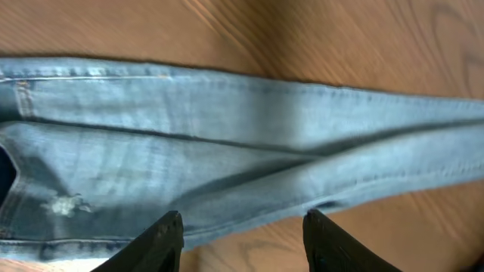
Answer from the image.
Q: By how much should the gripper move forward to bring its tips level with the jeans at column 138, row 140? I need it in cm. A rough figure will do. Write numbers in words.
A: Nineteen centimetres
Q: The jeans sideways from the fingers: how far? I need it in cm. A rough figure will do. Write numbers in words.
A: Left thirteen centimetres
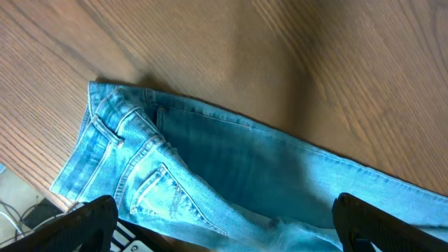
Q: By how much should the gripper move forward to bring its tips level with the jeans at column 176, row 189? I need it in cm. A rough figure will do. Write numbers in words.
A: Fifteen centimetres
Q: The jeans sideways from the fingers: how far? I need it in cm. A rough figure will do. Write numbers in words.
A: Left six centimetres
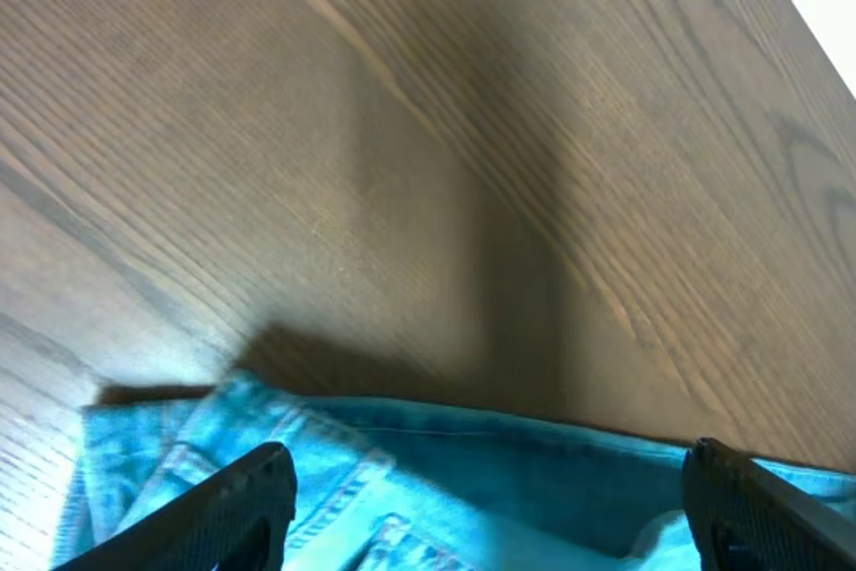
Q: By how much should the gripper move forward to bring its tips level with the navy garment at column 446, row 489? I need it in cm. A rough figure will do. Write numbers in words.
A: Eighteen centimetres
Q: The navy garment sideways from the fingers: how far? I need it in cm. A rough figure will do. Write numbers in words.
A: Left three centimetres
